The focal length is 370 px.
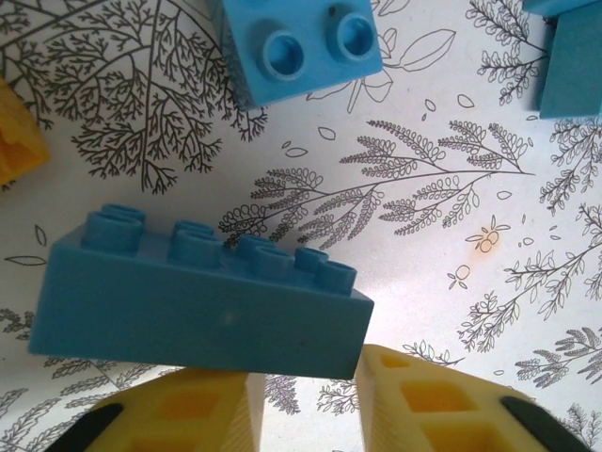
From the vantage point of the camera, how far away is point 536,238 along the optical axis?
138mm

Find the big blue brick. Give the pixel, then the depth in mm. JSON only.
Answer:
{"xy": [198, 301], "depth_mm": 68}

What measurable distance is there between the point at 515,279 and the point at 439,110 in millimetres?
74

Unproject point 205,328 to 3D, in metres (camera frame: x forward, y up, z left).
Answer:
(0.070, -0.019, 0.019)

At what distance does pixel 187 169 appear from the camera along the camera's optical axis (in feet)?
0.30

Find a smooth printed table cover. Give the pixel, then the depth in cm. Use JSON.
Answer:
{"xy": [424, 188], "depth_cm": 11.7}

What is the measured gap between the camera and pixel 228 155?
9.5 cm

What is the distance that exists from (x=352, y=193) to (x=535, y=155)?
7.2 centimetres

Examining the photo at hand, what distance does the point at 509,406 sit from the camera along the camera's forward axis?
6.1cm

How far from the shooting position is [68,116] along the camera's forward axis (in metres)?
0.08

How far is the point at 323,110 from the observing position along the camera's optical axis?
0.329 ft

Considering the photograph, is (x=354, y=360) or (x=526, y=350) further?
(x=526, y=350)

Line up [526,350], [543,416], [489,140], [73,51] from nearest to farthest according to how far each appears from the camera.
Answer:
[543,416], [73,51], [489,140], [526,350]

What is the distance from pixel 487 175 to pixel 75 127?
122 mm

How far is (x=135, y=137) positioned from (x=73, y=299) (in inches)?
1.68

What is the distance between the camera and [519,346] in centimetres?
14.9

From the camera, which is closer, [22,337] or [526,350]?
[22,337]

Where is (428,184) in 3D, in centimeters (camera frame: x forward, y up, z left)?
(11.7, 1.4, -4.0)

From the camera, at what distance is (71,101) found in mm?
81
